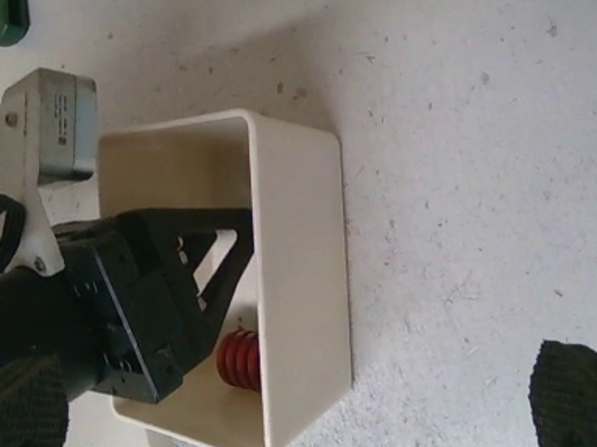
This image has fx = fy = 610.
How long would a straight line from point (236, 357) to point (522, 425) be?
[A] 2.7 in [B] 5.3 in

B

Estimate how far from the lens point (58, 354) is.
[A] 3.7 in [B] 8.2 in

B

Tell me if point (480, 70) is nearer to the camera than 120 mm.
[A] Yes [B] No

B

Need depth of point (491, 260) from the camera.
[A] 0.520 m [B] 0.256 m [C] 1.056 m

B

